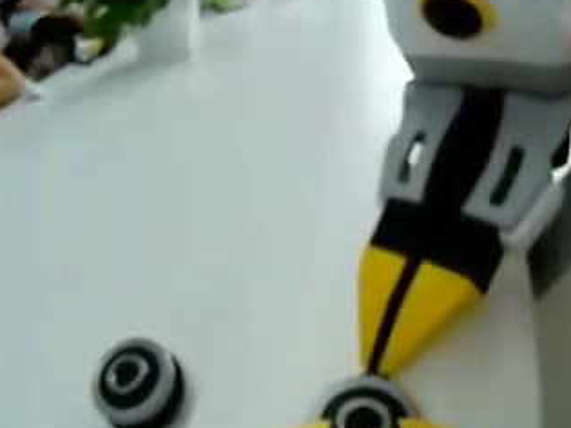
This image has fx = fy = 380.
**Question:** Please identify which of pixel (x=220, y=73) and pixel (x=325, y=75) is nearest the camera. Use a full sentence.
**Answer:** Of pixel (x=325, y=75) and pixel (x=220, y=73), the one nearer the lens is pixel (x=325, y=75).

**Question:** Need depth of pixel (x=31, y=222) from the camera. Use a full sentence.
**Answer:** Along the camera's viewing axis, pixel (x=31, y=222) is 30.1 cm out.

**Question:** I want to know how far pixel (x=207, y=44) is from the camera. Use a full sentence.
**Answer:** Seen from the camera, pixel (x=207, y=44) lies at a depth of 78.6 cm.

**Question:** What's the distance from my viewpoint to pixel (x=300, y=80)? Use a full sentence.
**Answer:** The range from the camera to pixel (x=300, y=80) is 46.7 cm.

